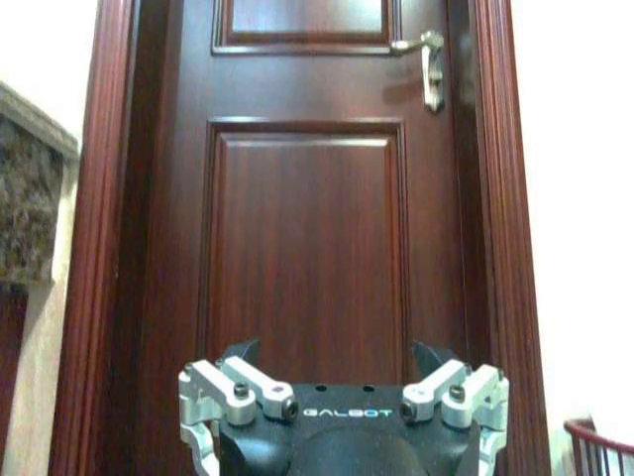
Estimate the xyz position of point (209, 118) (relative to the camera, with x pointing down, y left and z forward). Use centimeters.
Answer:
(-21.2, 26.1, 73.6)

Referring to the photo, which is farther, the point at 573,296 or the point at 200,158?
the point at 200,158

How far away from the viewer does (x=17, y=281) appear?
0.504 m

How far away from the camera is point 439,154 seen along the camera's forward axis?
2.399ft

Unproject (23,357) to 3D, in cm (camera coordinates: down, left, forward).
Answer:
(15.2, 52.2, 55.1)

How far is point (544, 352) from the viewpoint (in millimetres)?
567

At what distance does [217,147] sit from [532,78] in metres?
0.680

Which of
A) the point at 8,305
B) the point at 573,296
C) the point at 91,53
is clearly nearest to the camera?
the point at 8,305

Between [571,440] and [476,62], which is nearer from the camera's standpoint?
[571,440]

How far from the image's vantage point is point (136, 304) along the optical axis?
0.640 meters

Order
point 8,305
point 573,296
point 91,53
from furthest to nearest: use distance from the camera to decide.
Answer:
point 91,53 > point 573,296 > point 8,305

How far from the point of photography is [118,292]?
1.935 feet

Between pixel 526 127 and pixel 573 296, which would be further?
pixel 526 127

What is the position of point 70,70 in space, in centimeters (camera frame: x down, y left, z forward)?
(-25.0, 49.5, 62.2)

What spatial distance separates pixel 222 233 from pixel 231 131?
0.180 metres

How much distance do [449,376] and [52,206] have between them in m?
0.696

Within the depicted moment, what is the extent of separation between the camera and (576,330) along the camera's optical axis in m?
0.574

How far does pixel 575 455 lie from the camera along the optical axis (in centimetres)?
49.6

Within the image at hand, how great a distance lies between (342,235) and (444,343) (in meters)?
0.274

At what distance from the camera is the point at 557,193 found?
2.018 feet

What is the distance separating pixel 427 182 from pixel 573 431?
0.422m

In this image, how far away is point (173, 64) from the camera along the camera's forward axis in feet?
2.468

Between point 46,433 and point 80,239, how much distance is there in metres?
0.252
